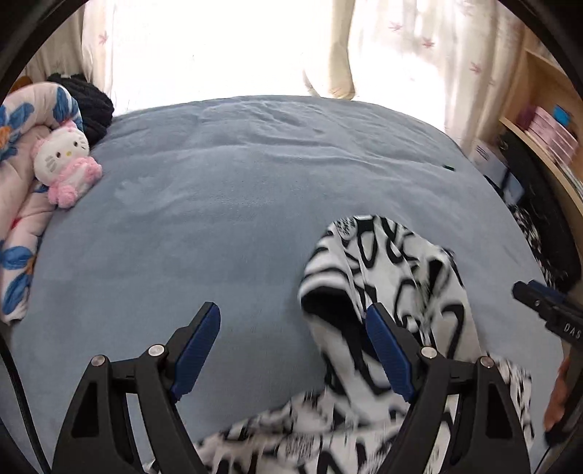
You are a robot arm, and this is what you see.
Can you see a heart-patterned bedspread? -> No
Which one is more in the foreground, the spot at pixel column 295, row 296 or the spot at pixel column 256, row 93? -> spot at pixel column 295, row 296
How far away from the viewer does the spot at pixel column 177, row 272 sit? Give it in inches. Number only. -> 11.6
